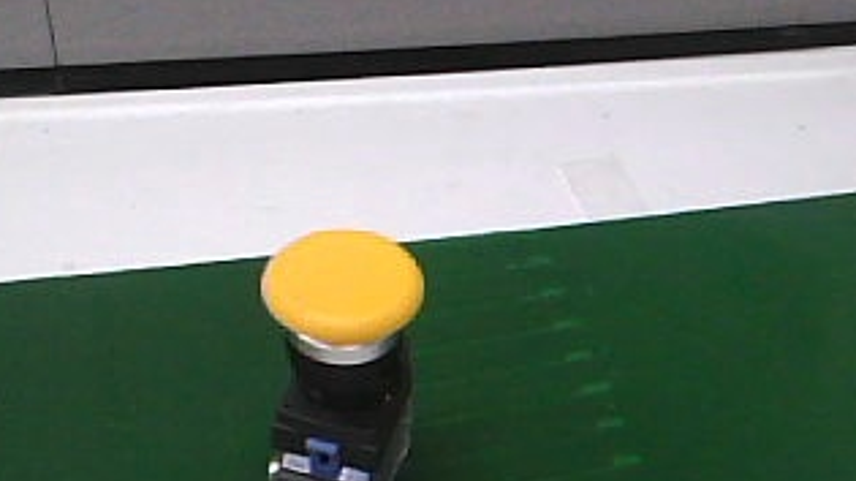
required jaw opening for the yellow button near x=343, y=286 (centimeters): 3.8
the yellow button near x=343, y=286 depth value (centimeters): 31.6
